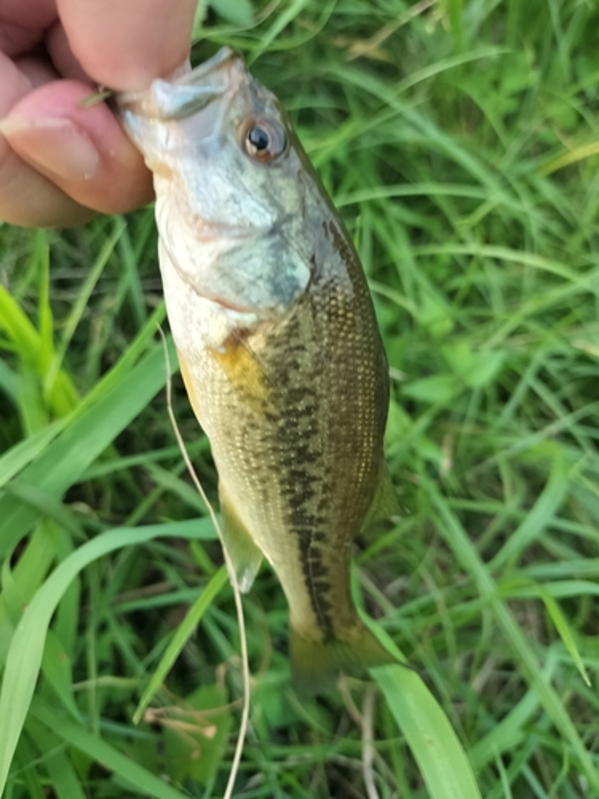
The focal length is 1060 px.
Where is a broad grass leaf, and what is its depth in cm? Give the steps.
Pixel: (181, 638)
Edge pixels: (133, 721), (226, 566)
Span in pixels = sqrt((226 - 133)**2 + (721 - 566)**2) = 181 px
True span ~ 4.2 cm
Distance = focal length * true span / span in pixels = 1060 * 4.2 / 181 = 24.6 cm
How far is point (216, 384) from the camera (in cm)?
21.5
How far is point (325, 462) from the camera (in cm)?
22.4
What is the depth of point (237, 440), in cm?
22.0
